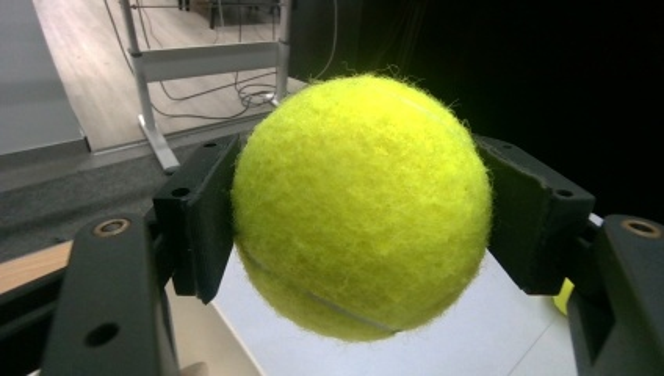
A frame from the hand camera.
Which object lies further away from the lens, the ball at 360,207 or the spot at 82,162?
Of the ball at 360,207 and the spot at 82,162, the one farther from the camera is the spot at 82,162.
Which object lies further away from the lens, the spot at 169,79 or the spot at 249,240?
Of the spot at 169,79 and the spot at 249,240, the one farther from the camera is the spot at 169,79.
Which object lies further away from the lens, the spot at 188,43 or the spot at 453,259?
Of the spot at 188,43 and the spot at 453,259, the one farther from the camera is the spot at 188,43.
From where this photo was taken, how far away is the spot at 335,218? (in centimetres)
The range from the camera to the spot at 335,218 is 8 cm.
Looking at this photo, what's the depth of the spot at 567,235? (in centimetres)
Looking through the camera, the spot at 567,235 is about 8 cm away.
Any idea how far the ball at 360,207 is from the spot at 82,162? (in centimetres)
A straight line from the ball at 360,207 to the spot at 82,162 would be 181 cm long.
